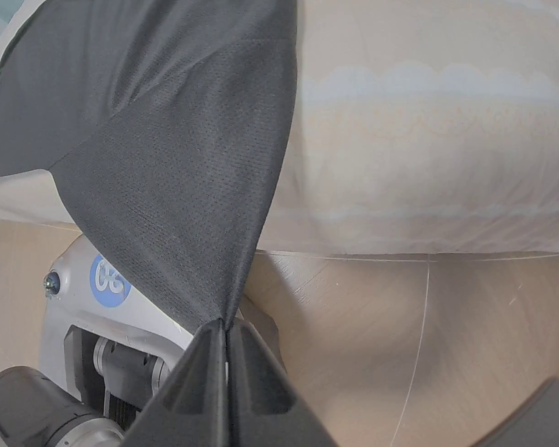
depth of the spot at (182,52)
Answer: 0.118 metres.
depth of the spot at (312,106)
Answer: 0.099 metres.
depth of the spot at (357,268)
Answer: 0.494 metres.
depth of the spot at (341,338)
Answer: 0.477 metres.
